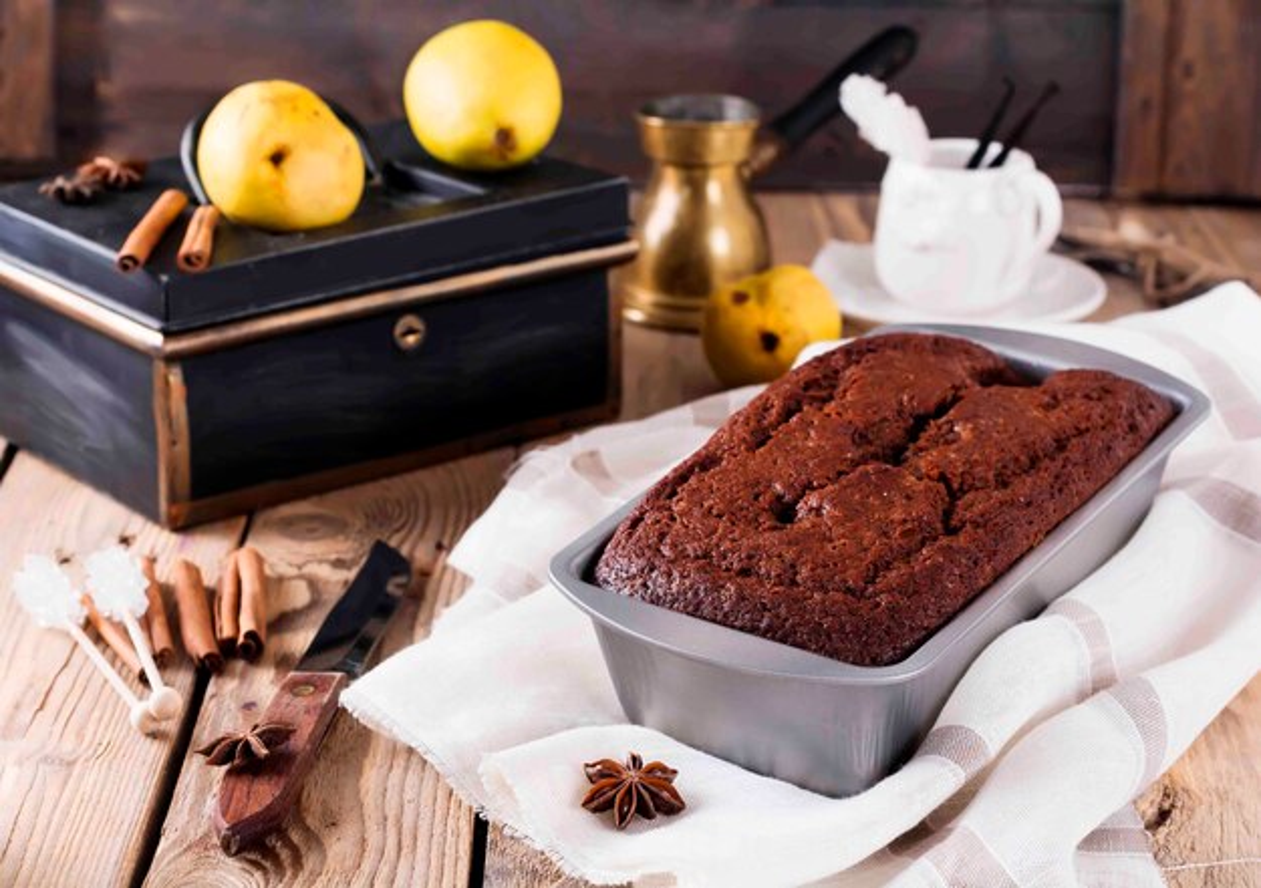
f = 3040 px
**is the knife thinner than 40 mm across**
yes

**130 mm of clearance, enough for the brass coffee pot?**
yes

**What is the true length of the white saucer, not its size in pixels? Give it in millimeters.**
I'd guess 134 mm.

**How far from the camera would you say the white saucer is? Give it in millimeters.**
The camera is 1392 mm from the white saucer.

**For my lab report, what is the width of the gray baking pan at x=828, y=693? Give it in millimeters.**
I'd say 129 mm.

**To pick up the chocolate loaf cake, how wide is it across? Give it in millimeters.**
I'd say 100 mm.

